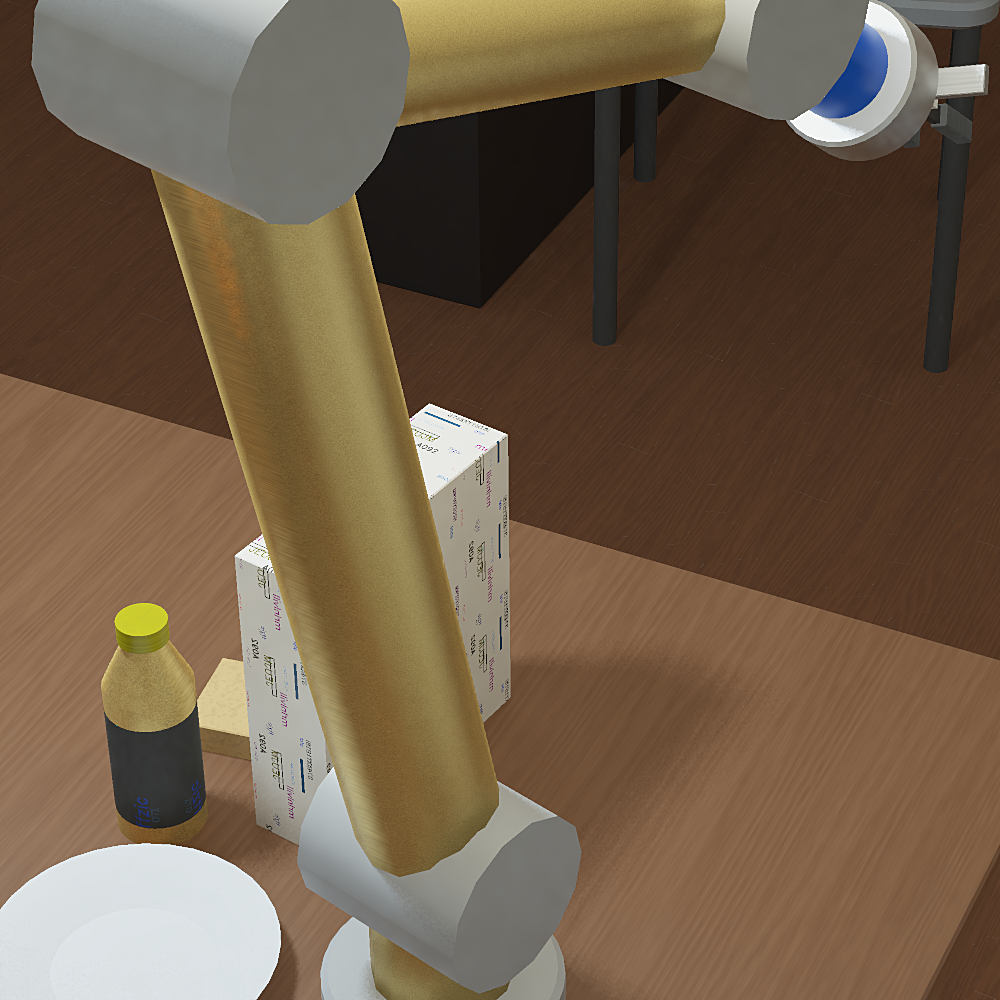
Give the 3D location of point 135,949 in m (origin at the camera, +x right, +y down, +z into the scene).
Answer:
(-0.206, 0.253, 1.601)

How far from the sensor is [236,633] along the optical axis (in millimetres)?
1835

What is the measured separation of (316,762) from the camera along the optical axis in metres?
1.621

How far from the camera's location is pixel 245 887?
63.75 inches

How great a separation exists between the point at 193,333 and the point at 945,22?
0.940 m

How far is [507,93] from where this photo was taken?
1.228 meters

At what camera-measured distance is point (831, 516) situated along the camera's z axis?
9.852 ft

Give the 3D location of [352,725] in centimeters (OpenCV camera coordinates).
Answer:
(-7.1, 10.8, 136.4)

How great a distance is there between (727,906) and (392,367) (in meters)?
0.519

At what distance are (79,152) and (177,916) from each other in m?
2.170

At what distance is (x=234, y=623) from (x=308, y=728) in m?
0.248

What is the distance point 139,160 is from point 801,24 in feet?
1.218

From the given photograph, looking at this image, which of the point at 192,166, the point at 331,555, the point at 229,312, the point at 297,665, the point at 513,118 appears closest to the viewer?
the point at 192,166

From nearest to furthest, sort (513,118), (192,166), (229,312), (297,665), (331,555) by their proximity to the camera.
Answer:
(192,166) < (229,312) < (331,555) < (297,665) < (513,118)

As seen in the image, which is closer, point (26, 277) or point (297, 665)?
point (297, 665)

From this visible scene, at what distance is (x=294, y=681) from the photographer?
1595mm

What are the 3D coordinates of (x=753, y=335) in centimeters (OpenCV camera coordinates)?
(29.3, -19.0, 328.7)

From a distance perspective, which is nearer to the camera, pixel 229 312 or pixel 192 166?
pixel 192 166

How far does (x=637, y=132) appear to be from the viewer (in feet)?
11.607

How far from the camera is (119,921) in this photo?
1.619 metres

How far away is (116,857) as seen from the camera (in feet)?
5.384

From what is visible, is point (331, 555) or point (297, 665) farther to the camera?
point (297, 665)

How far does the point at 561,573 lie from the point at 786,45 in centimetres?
60.5
